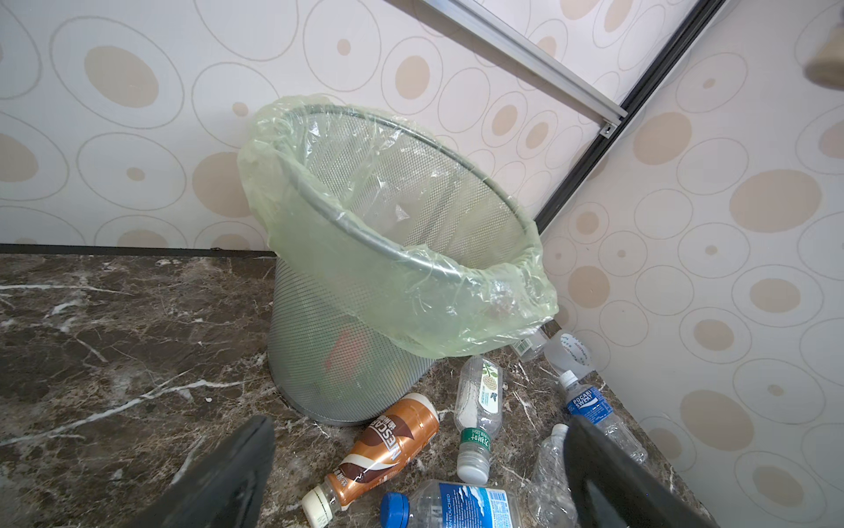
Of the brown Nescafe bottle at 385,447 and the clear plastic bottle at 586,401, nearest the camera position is the brown Nescafe bottle.
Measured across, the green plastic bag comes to 10.2 inches.
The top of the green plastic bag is 11.3 inches above the floor.
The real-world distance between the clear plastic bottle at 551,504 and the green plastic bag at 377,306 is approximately 16.5 inches.
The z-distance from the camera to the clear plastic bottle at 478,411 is 16.2 inches.
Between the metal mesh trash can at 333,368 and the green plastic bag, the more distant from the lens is the metal mesh trash can.
